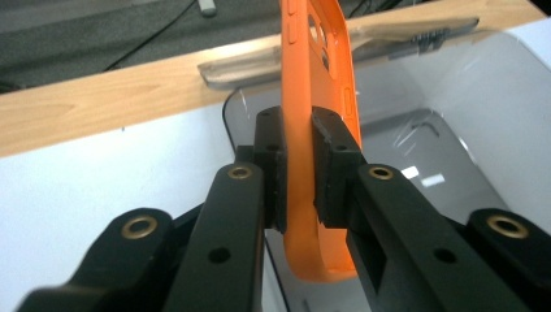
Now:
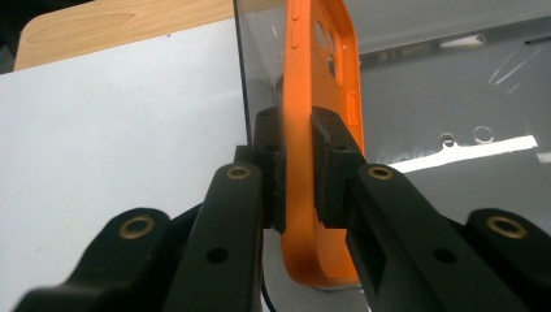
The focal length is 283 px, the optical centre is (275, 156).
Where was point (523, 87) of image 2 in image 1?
[415, 158]
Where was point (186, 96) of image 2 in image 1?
[151, 188]
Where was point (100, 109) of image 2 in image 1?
[50, 212]
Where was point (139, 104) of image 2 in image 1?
[99, 201]
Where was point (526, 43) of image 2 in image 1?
[410, 126]
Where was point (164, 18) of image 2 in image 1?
[110, 109]
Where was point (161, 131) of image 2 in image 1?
hidden
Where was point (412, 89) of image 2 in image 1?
hidden
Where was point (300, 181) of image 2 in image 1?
moved
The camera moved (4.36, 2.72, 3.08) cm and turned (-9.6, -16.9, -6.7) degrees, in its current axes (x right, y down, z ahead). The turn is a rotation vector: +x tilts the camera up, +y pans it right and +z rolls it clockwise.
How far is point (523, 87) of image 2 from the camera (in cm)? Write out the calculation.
Same point in image 1: (415, 158)
Lens distortion: small
With the camera's turn undone = (415, 158) rotated by (9.6, 16.9, 6.7) degrees = (544, 131)
Parallax in y = 131 - 87 = 44 px
Pixels from centre = 131 - 156 = -25 px
Depth = (focal length × move down - pixels from centre × move ahead) / parallax = (283 × 2.72 - (-25) × 3.08) / 44 = (769.76 - (-77)) / 44 = 846.76 / 44 = 19.2 cm
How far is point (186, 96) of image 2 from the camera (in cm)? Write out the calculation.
Same point in image 1: (151, 188)
Lens distortion: small
With the camera's turn undone = (151, 188) rotated by (9.6, 16.9, 6.7) degrees = (242, 131)
Parallax in x = 242 - 186 = 56 px
Pixels from centre = 242 - 275 = -33 px
Depth = (focal length × move right - pixels from centre × move ahead) / parallax = (283 × 4.36 - (-33) × 3.08) / 56 = (1233.88 - (-101.64)) / 56 = 1335.52 / 56 = 23.8 cm
